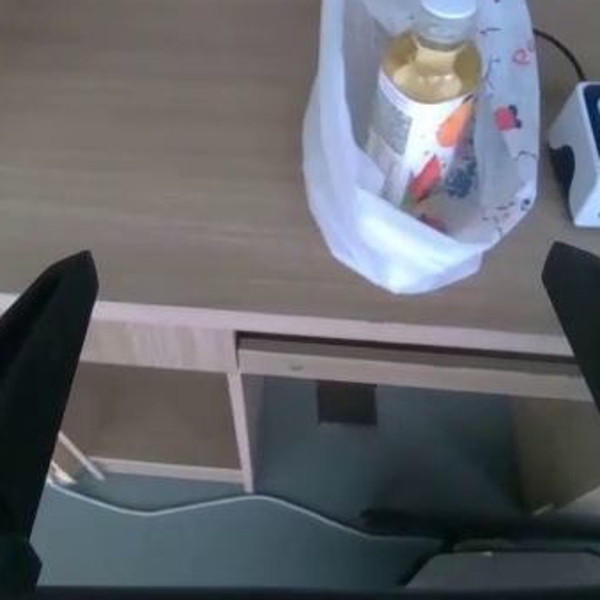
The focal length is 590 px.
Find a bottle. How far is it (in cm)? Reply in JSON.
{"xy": [430, 71], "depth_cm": 39.4}
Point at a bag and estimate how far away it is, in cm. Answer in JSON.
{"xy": [415, 252], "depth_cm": 39.6}
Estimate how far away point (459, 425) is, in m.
1.151
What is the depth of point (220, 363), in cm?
57.4
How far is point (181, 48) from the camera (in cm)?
63.4
